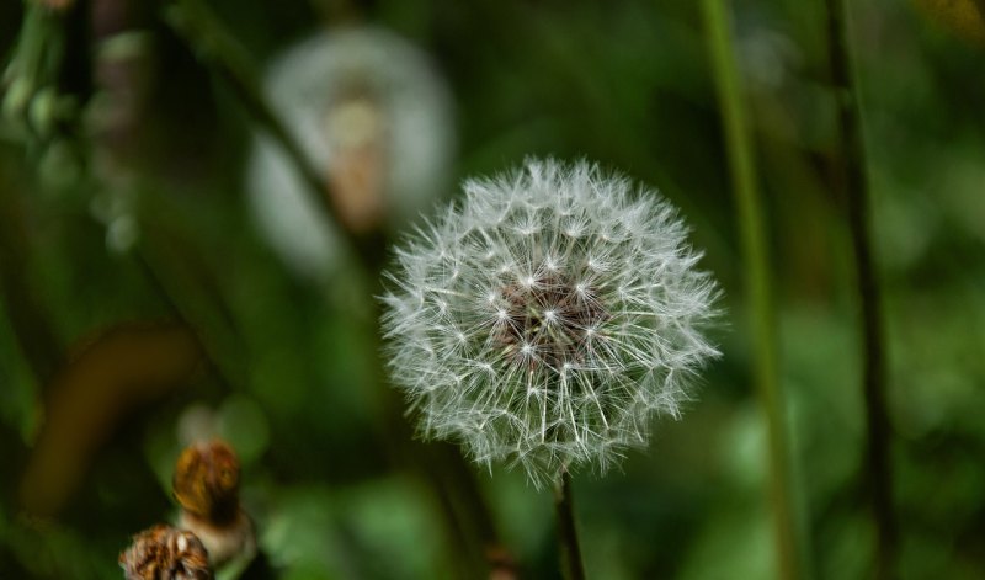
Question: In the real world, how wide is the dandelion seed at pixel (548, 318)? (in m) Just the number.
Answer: 0.042

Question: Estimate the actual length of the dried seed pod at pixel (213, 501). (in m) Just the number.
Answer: 0.016

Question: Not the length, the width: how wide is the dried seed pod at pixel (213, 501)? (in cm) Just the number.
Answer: 0.8

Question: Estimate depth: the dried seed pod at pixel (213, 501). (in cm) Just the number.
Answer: 23.0

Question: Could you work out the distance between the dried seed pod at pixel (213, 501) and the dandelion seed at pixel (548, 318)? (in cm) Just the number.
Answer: 5.1

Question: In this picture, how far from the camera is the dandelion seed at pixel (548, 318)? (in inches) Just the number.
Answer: 8.7

